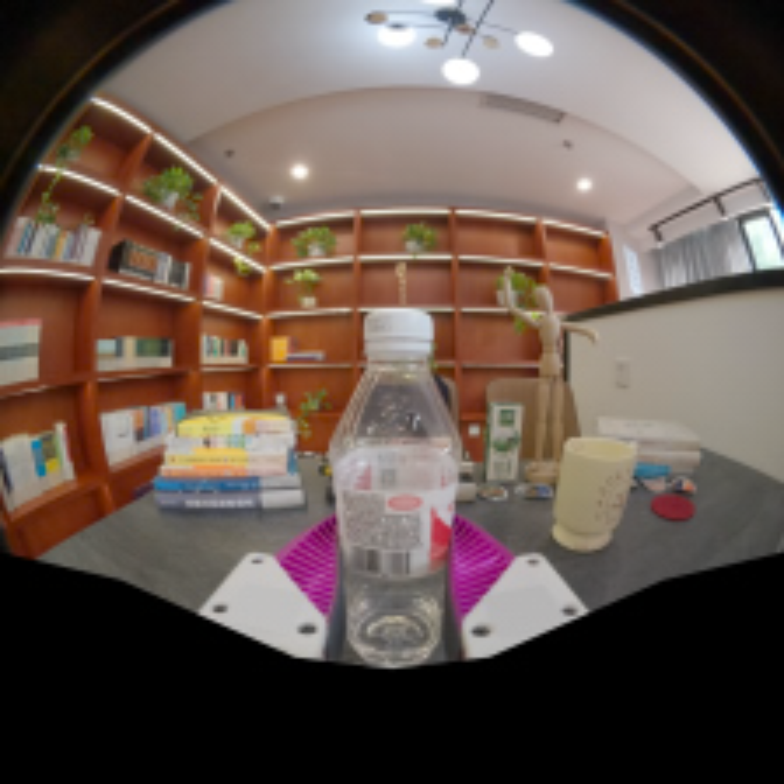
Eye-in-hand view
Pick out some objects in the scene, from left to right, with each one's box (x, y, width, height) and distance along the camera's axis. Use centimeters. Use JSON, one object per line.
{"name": "book", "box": [154, 490, 150, 18], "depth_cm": 37.7}
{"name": "green potted plant", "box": [228, 220, 28, 28], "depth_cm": 197.4}
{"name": "green potted plant", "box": [284, 270, 38, 38], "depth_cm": 242.2}
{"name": "green potted plant", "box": [290, 228, 46, 31], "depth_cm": 232.6}
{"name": "green potted plant", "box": [298, 388, 34, 53], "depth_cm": 259.4}
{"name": "green potted plant", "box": [402, 224, 36, 32], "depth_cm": 226.5}
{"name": "green white box", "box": [486, 402, 39, 81], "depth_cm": 46.5}
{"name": "wooden mannequin figure", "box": [504, 266, 94, 217], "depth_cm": 44.5}

